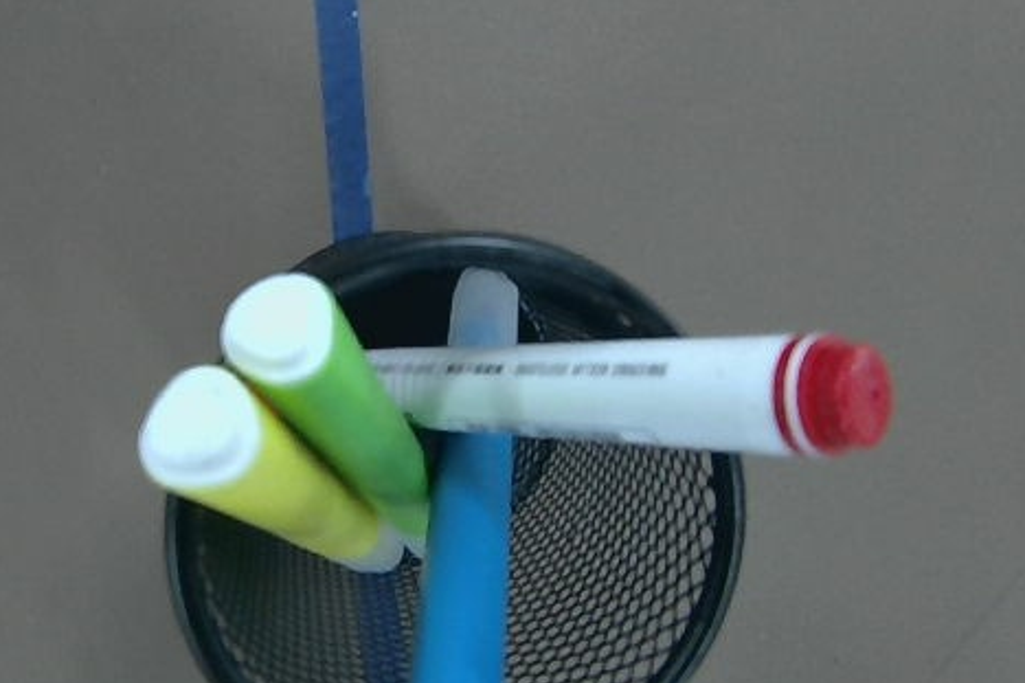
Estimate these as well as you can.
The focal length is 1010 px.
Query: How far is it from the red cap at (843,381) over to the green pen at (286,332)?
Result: Roughly 0.07 m.
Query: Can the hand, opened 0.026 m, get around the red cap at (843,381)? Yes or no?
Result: Yes.
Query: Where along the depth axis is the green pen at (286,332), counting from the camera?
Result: Roughly 0.13 m.
